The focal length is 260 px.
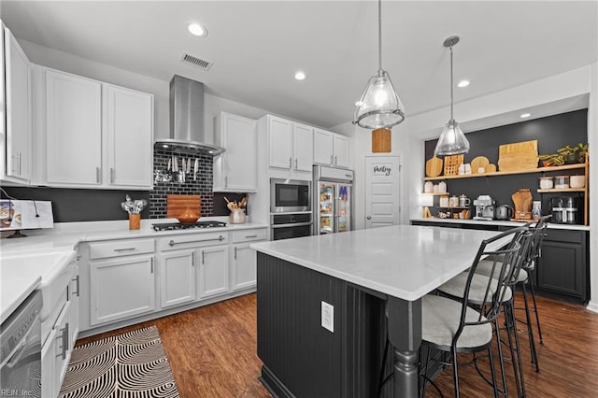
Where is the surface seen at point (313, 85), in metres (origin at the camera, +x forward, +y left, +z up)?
(3.27, -0.18, 1.45)

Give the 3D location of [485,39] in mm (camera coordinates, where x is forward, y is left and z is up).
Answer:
(2314, -1682, 1438)

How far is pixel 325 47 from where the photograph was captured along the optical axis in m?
2.45

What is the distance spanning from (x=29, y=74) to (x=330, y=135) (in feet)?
11.7

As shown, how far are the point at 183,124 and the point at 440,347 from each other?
3175mm

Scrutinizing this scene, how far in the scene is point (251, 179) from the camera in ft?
11.9

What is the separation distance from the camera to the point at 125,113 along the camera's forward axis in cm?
263

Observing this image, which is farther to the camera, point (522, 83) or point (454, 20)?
point (522, 83)

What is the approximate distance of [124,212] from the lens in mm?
2885

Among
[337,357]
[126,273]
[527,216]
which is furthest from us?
[527,216]

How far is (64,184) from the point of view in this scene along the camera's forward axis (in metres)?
2.33

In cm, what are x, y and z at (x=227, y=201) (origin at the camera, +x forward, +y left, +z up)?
(367, 102, -3)

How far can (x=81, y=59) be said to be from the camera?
104 inches

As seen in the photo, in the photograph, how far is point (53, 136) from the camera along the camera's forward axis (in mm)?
2273

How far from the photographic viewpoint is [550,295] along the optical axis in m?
3.13

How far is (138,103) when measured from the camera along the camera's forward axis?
2705mm

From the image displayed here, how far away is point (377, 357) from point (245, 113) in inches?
141

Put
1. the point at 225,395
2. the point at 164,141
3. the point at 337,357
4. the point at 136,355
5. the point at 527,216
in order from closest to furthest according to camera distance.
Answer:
the point at 337,357 → the point at 225,395 → the point at 136,355 → the point at 164,141 → the point at 527,216

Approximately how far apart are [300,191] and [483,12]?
2705mm

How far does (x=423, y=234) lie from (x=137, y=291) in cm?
273

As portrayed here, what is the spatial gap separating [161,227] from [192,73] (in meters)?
1.78

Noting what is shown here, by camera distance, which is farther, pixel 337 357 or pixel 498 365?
pixel 498 365

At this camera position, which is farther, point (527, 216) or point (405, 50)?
point (527, 216)
